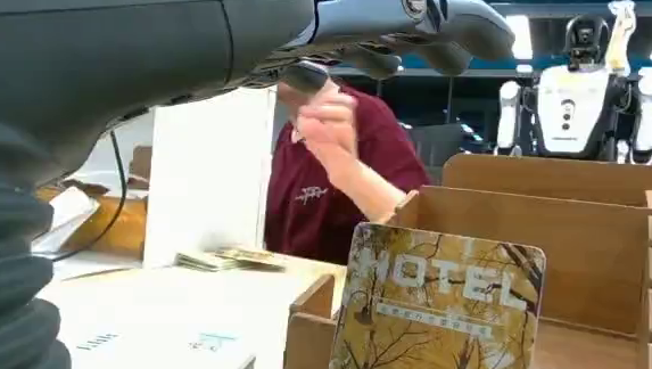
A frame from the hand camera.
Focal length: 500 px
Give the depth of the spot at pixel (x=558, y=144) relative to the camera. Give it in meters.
1.893 m, roughly.
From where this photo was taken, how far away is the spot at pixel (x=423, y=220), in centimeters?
Depth: 22.4 cm.
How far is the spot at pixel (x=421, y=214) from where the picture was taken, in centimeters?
Roughly 22.4 cm.
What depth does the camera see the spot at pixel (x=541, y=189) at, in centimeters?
About 22.0 cm from the camera.
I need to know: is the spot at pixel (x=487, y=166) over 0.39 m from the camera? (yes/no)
no
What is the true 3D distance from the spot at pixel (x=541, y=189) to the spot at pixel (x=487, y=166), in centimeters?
Looks like 2.7 cm.
